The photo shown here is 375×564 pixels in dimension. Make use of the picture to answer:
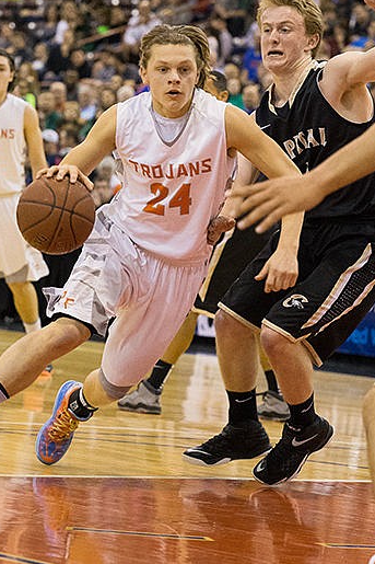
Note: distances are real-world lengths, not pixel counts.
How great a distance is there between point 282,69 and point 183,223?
80 cm

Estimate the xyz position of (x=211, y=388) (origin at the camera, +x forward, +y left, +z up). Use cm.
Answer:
(915, -17, -75)

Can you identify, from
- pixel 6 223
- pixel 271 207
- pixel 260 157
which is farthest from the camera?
pixel 6 223

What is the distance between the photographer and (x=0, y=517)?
13.9 ft

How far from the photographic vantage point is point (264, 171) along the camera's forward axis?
4.92 metres

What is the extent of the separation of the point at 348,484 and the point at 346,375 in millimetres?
4982

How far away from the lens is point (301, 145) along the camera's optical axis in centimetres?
529

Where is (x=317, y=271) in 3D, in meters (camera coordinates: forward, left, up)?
(5.13, -0.52, 0.04)

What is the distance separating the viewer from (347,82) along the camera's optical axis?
5124mm

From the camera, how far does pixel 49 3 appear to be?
809 inches

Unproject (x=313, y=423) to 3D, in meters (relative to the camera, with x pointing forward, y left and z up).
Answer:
(5.38, -0.52, -0.59)

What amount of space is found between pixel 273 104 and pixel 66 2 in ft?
48.8

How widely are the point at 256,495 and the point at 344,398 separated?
390 cm

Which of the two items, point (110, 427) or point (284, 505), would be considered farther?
point (110, 427)

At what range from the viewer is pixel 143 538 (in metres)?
4.15

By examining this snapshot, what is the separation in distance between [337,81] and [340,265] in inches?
29.1

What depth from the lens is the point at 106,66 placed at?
55.0ft

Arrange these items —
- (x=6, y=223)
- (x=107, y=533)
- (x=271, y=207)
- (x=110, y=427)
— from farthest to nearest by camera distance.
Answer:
(x=6, y=223) > (x=110, y=427) > (x=107, y=533) > (x=271, y=207)

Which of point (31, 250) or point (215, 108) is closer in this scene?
point (215, 108)

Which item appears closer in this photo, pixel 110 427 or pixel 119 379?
pixel 119 379

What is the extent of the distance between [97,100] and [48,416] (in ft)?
29.3

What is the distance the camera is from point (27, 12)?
20739 mm

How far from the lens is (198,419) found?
7.40 metres
